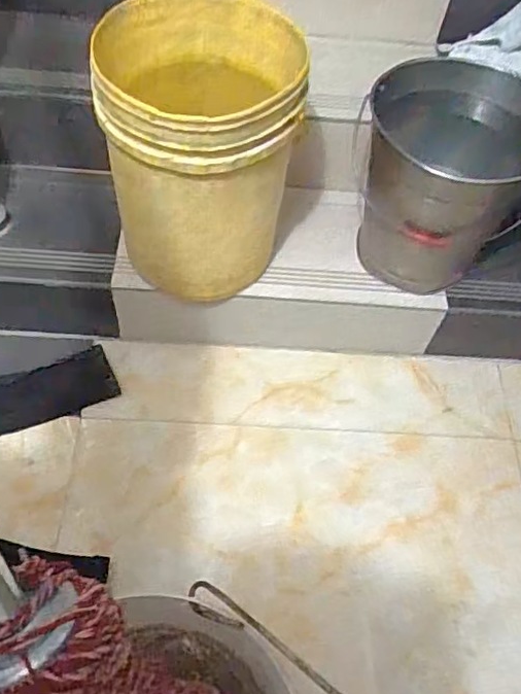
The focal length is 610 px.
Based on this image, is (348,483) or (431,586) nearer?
(431,586)

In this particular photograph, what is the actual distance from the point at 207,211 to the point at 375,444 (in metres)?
0.509

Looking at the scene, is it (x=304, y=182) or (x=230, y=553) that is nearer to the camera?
(x=230, y=553)

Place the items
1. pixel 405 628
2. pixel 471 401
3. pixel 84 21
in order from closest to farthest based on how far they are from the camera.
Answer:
1. pixel 405 628
2. pixel 471 401
3. pixel 84 21

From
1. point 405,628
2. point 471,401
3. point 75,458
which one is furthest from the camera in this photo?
point 471,401

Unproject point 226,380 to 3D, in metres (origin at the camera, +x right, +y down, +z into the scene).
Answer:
(-0.065, 0.064, 1.136)

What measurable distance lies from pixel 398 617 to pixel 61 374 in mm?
710

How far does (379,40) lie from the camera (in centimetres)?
131.2

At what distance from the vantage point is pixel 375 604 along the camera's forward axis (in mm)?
922

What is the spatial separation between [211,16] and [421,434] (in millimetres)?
755

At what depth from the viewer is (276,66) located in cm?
96.3

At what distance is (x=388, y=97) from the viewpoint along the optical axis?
3.516ft

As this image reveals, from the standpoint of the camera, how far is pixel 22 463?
3.241ft

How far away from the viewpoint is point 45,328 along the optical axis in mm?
1151

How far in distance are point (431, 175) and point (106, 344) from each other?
2.094ft

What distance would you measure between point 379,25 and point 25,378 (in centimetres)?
99.8

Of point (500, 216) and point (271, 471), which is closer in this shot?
point (500, 216)

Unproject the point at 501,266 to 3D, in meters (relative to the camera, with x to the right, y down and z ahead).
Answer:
(0.486, -0.161, 1.255)

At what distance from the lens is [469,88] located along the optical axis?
1051mm

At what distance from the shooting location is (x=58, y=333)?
3.788 ft

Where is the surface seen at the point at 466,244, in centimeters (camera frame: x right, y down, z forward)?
(33.0, -16.2, 99.7)

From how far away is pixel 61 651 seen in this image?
0.318 metres

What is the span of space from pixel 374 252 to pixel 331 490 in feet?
1.363
